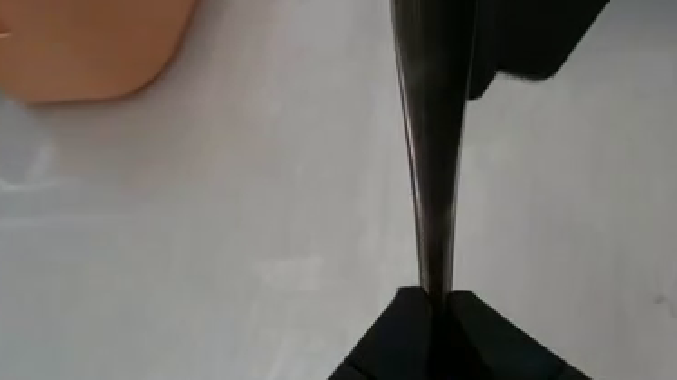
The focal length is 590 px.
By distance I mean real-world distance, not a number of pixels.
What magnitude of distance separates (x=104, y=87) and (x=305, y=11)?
152 millimetres

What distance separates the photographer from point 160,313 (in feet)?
1.135

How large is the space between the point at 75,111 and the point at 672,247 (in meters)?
0.420

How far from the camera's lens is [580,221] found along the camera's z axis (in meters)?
0.292

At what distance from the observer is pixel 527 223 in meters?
0.301

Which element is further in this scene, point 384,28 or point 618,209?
point 384,28

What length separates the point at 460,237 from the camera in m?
0.309

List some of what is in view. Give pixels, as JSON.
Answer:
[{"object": "dark-handled fork", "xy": [422, 156]}]

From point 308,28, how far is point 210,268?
0.191 metres

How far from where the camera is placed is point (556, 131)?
0.323 meters

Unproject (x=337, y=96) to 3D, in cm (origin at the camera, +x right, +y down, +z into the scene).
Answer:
(0.0, -6.1, 38.9)

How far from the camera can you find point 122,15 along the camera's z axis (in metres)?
0.396

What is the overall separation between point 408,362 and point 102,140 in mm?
412

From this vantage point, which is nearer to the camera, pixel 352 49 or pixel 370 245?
pixel 370 245

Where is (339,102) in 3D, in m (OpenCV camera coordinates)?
(0.001, -0.057, 0.386)

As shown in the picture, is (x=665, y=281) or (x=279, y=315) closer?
(x=665, y=281)

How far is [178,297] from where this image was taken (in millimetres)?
347

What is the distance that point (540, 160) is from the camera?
1.039 feet
